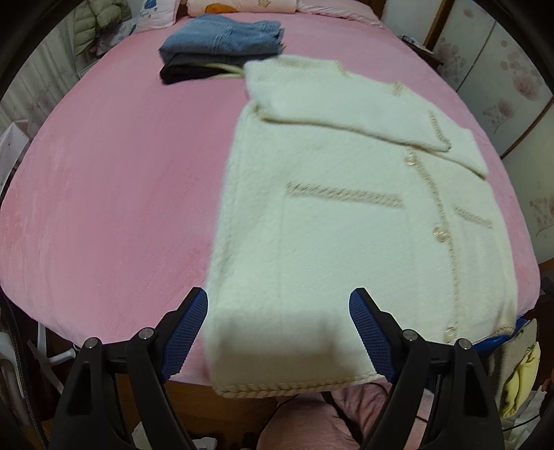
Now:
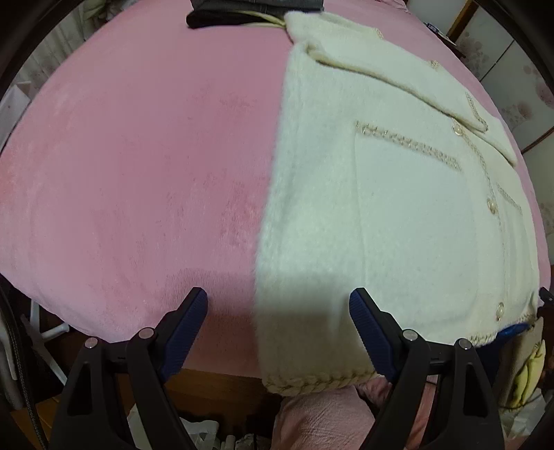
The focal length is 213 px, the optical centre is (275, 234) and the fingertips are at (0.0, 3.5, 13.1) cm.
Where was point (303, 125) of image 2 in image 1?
[239, 198]
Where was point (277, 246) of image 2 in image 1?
[215, 297]
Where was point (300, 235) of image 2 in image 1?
[234, 287]
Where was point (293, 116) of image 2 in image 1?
[230, 191]
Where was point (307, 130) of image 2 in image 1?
[242, 202]
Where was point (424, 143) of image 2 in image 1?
[358, 189]
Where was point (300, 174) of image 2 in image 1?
[235, 240]
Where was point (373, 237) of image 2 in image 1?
[290, 287]
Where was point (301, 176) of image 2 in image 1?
[236, 241]
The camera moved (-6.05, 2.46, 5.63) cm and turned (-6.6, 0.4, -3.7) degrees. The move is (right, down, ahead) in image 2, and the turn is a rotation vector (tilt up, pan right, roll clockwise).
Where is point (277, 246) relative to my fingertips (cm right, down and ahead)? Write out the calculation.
Same point in image 1: (215, 297)
Lens distortion: too large to triangulate
Estimated depth ~ 13.8 cm
Right of the camera = (x - centre x) * depth / focal length = (277 - 275) * 13.8 / 213 = 0.1 cm
Down from the camera = (y - centre y) * depth / focal length = (246 - 234) * 13.8 / 213 = 0.8 cm
Offset = (right, down, depth) - fingertips = (0.1, 0.8, 13.8) - (0.0, 3.5, 13.1) = (0.1, -2.7, 0.7) cm
Between the fingers? no
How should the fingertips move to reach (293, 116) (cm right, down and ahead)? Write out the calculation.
Same point in image 1: (230, 191)
Lens distortion: noticeable, but triangulation still works here
Without the rotation = (230, 191) rotated by (6.6, -0.4, 3.7) degrees = (231, 162)
Parallax in x = 231 - 293 = -62 px
Pixels from centre = 231 - 275 = -44 px
Depth = (focal length * move right - pixels from centre * move ahead) / parallax = (213 * (-6.05) - (-44) * 5.63) / (-62) = (-1288.65 - (-247.72)) / (-62) = -1040.93 / (-62) = 16.8 cm
Right of the camera ~ 1.6 cm
Down from the camera ~ -10.6 cm
Offset = (right, down, depth) - fingertips = (1.6, -10.6, 16.8) - (0.0, 3.5, 13.1) = (1.6, -14.1, 3.7) cm
Between the fingers? no
